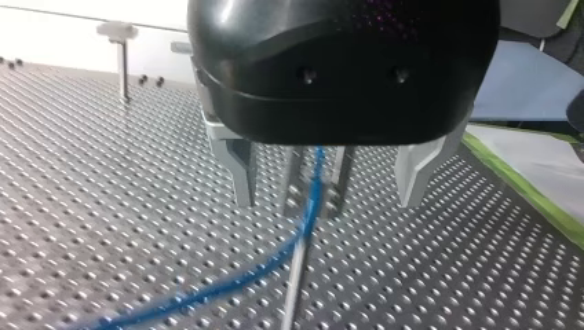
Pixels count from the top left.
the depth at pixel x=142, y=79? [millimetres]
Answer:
759
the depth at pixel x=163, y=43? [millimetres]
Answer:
1202
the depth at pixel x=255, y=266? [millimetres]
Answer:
331
